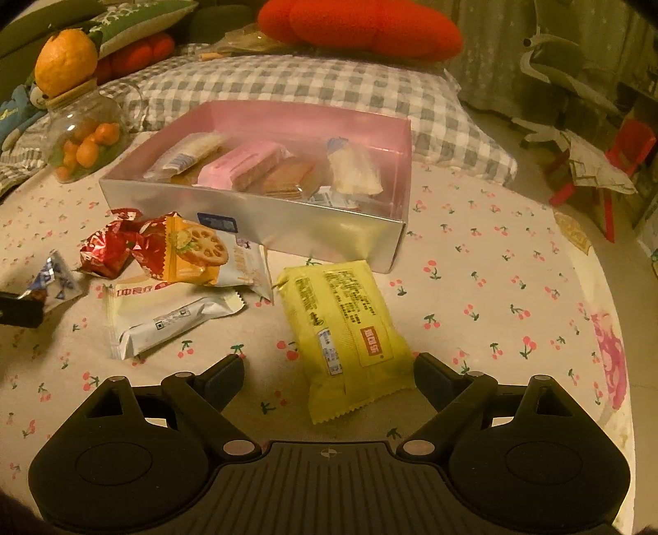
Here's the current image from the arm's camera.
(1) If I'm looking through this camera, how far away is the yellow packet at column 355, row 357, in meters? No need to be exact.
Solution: It's roughly 0.14 meters from the lens.
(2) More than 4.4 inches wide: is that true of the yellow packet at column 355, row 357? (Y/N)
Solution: N
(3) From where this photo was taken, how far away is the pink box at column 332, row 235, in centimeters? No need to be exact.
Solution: Approximately 19 centimeters.
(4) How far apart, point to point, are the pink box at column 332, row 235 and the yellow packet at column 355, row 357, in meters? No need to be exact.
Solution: I'd say 0.08 meters.
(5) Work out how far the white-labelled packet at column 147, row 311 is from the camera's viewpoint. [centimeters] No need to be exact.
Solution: Maybe 15 centimeters.
